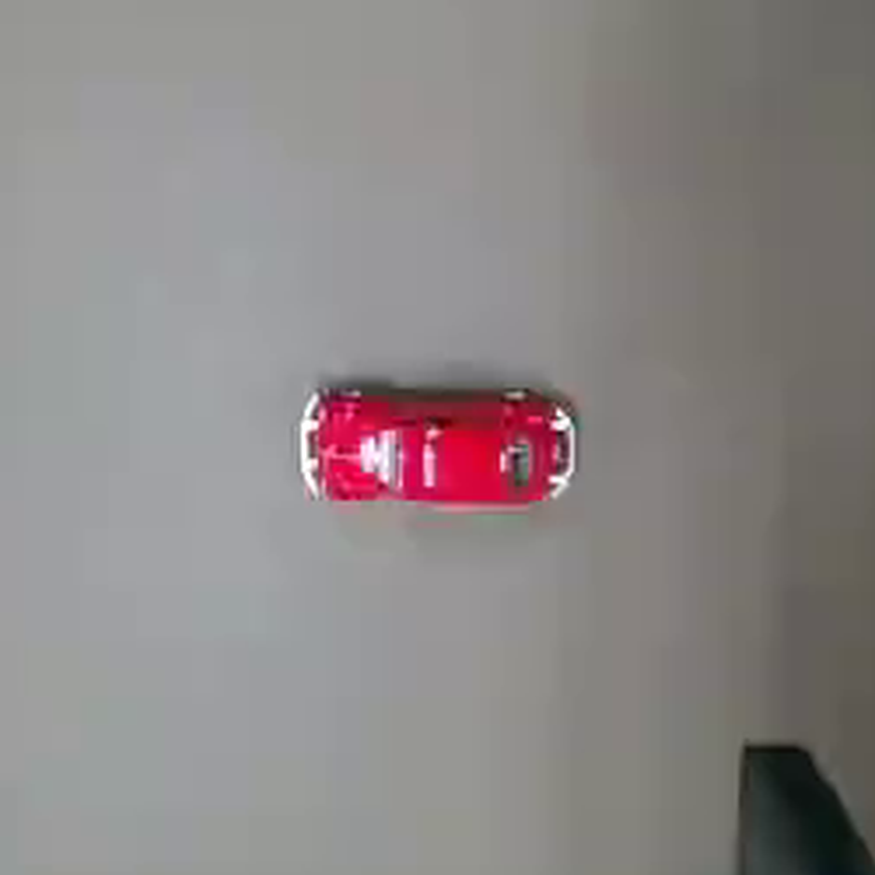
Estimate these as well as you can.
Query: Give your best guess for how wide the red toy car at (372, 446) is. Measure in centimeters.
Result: 4.4
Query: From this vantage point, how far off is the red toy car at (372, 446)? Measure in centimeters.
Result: 57.1
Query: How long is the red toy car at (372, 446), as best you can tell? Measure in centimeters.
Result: 11.8
